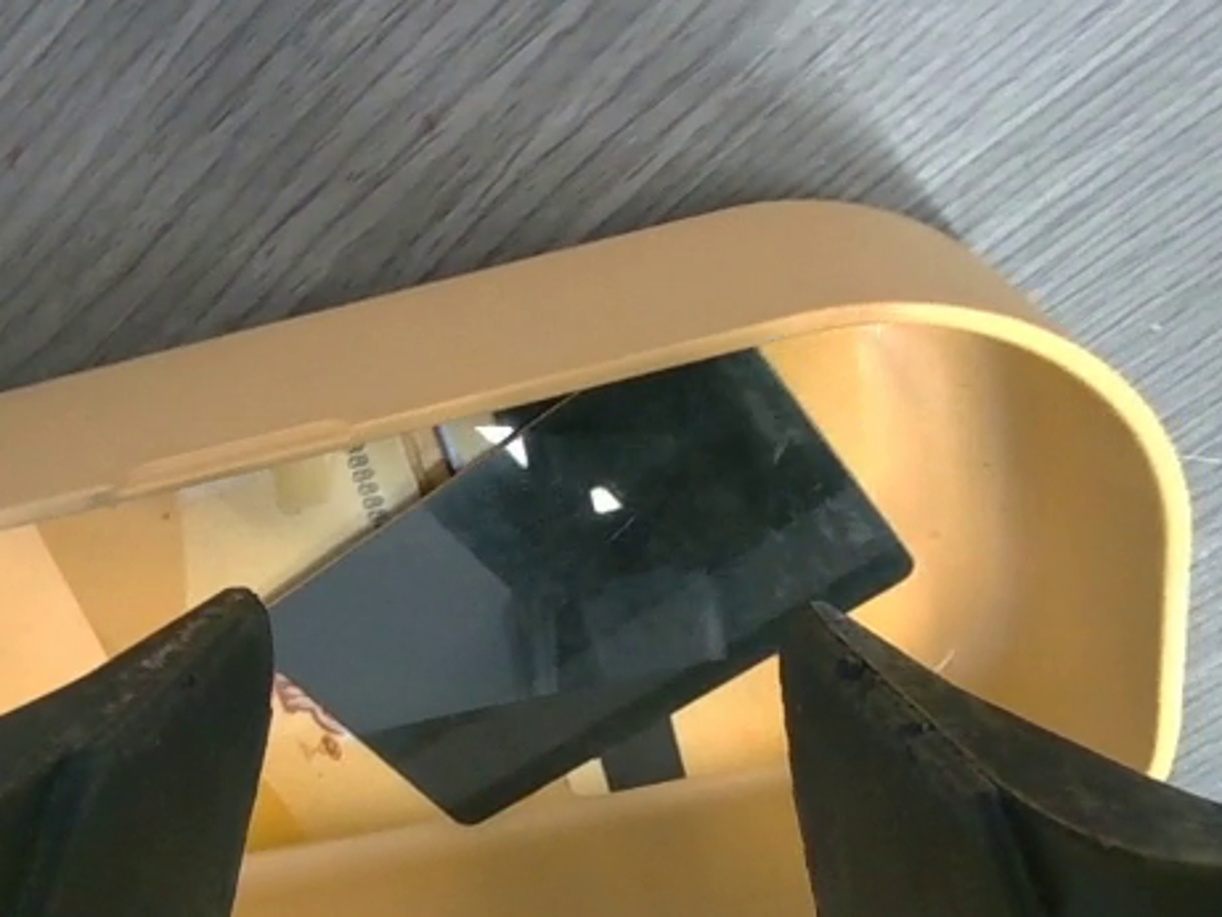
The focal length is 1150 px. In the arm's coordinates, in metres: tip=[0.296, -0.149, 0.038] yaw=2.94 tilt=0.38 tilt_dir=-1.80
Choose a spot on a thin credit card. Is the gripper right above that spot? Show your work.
Thin credit card: pixel (592, 576)
Spot straight below the gripper: (521, 552)
Offset right in the picture ≈ 0.010 m
Offset up in the picture ≈ -0.004 m
Picture right, in the arm's axes = (cos(yaw), sin(yaw)) = (cos(2.94), sin(2.94)) = (-0.980, 0.200)
Picture up, in the arm's axes = (-sin(yaw), cos(yaw)) = (-0.200, -0.980)
Move = offset right · picture right + offset up · picture up = 0.010 · (-0.980, 0.200) + (-0.004) · (-0.200, -0.980) = (-0.009, 0.006) m
Goal = tip + move = (0.296, -0.149) + (-0.009, 0.006) = (0.287, -0.143) m
Length of the move = √((-0.009)² + 0.006²) = 0.011 m
Lined up (within 0.02 m)? 0.011 < 0.02, so yes
